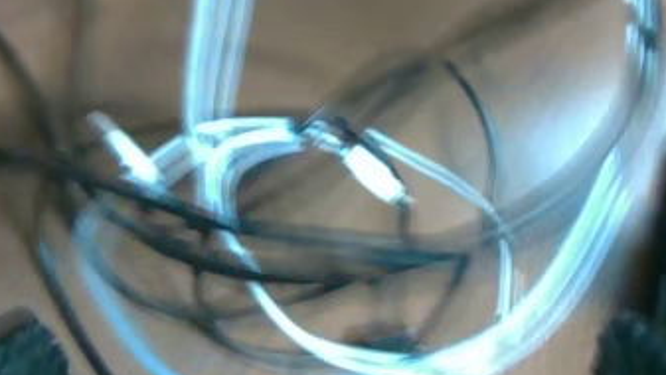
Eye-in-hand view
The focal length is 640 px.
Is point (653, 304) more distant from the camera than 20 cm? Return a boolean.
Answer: true
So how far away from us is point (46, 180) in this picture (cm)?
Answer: Somewhere near 29.1 cm.
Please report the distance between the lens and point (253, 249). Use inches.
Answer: It's 13.1 in away.
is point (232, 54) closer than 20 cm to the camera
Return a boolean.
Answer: false
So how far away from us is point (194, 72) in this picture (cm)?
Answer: I'd say 35.3 cm.
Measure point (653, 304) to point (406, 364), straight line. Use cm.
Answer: Straight line: 23.2 cm.
